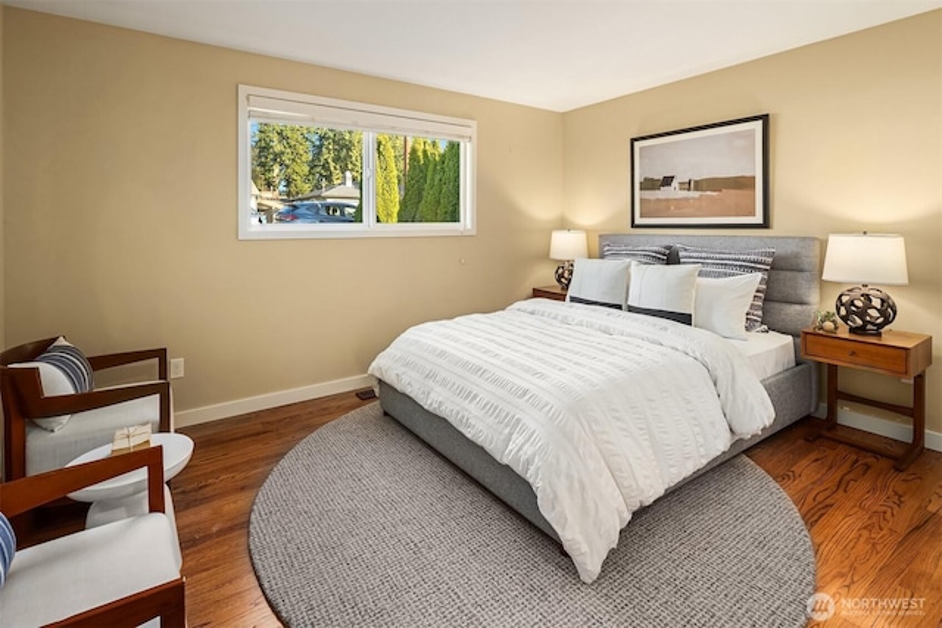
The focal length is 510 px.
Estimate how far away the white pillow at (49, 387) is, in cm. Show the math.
Edge pixels: (27, 362), (57, 431)
True size ≈ 31.9 cm
Apparent size = sqrt((57 - 27)^2 + (431 - 362)^2) = 75 px
Depth = focal length * true size / apparent size = 510 * 31.9 / 75 = 216.9 cm
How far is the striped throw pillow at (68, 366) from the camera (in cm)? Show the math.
Edge pixels: (45, 349), (93, 385)
True size ≈ 27.8 cm
Apparent size = sqrt((93 - 45)^2 + (385 - 349)^2) = 60 px
Depth = focal length * true size / apparent size = 510 * 27.8 / 60 = 236.3 cm
